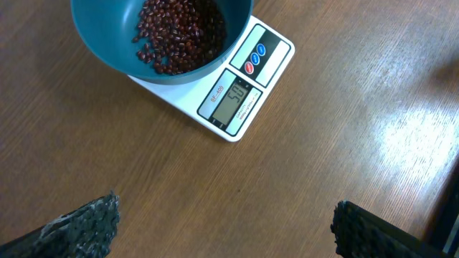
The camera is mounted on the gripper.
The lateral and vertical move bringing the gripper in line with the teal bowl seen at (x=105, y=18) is 0.13 meters left and 0.07 meters up.
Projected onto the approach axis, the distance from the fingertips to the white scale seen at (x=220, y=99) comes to 0.20 meters.
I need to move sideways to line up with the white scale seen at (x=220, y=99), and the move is 0.01 meters left.
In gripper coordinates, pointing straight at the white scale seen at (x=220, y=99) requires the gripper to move down.
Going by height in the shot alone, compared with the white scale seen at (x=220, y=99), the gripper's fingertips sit lower.
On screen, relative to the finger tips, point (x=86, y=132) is higher.
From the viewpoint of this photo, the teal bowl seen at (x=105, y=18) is 0.25 meters away.
